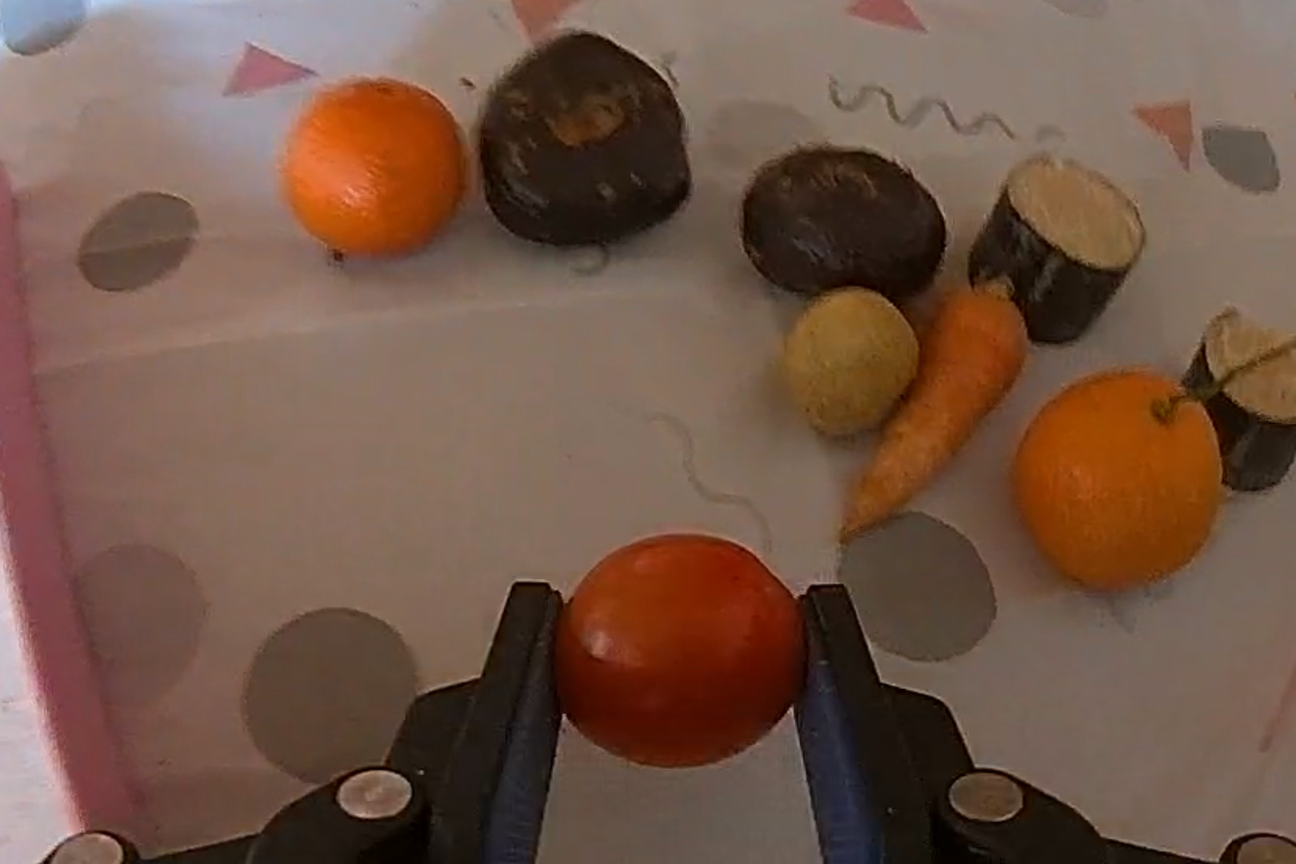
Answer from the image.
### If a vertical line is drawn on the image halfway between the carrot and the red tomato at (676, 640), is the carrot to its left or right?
right

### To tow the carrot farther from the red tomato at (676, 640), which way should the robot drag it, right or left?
right

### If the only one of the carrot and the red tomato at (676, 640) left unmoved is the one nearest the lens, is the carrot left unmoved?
no

